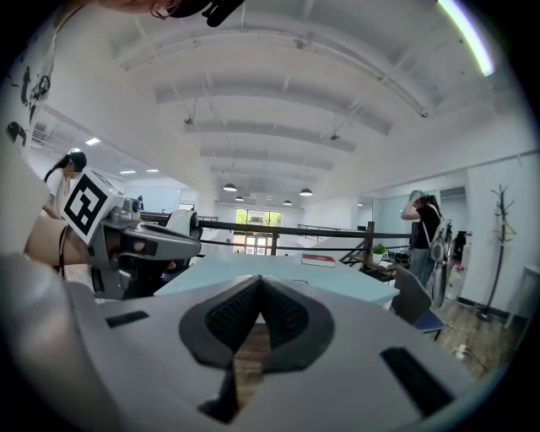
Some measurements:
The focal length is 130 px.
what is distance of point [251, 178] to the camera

I'd say 6.77 m.

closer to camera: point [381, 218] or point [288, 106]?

It's point [288, 106].

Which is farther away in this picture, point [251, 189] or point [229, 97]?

Looks like point [251, 189].

